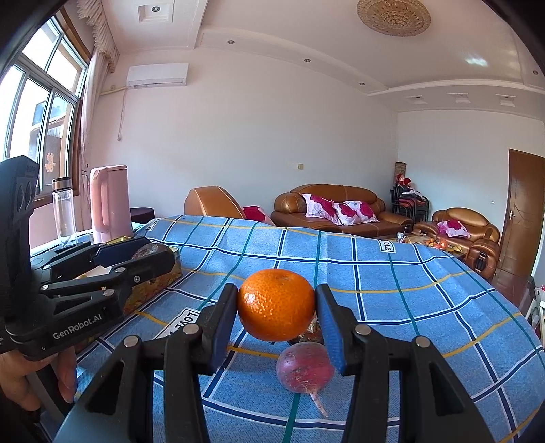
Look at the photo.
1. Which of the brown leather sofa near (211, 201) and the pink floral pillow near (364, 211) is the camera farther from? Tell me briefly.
My answer is the pink floral pillow.
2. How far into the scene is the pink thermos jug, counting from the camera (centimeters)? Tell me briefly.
Roughly 43.9 cm from the viewpoint.
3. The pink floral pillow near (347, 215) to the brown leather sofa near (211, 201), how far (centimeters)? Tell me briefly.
178.2 cm or so.
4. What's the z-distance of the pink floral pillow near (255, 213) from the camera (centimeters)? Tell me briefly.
Depth: 211.0 cm.
